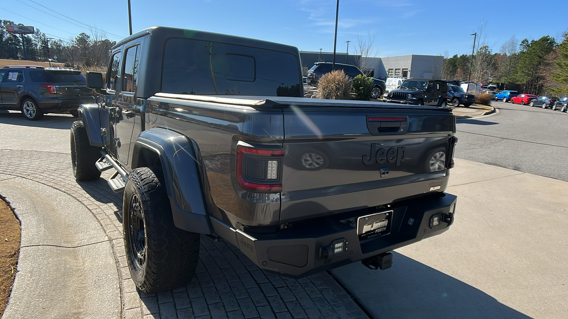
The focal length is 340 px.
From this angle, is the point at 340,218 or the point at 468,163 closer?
the point at 340,218

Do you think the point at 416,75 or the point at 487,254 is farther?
the point at 416,75

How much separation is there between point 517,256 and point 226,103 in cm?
363

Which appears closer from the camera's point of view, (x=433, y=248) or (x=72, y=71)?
(x=433, y=248)

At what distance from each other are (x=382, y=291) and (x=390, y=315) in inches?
12.6

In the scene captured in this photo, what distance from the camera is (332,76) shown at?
16547 millimetres

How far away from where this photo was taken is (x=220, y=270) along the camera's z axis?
3.19 meters

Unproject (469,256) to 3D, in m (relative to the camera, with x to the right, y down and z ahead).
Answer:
(2.03, 1.06, 3.73)

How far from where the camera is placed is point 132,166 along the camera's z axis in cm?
315

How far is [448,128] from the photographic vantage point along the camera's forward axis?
2.74 metres

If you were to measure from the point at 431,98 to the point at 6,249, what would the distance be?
64.0 ft

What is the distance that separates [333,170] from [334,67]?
19317 millimetres

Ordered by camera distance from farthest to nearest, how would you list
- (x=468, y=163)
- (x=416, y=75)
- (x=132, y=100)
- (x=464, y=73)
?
1. (x=464, y=73)
2. (x=416, y=75)
3. (x=468, y=163)
4. (x=132, y=100)

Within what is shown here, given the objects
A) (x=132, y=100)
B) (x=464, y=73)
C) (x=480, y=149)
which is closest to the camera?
(x=132, y=100)

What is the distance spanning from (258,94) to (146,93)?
120 centimetres

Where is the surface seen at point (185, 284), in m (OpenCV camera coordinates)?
(-0.79, 1.00, 2.72)

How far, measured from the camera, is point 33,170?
5.99 metres

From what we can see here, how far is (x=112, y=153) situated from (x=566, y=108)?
36.5 m

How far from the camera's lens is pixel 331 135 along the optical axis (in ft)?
6.75

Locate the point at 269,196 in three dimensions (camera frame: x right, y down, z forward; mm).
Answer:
(-78, 209, 1910)

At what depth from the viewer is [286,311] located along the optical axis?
104 inches

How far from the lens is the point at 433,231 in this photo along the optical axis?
2.72m

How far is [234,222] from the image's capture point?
2.07 metres
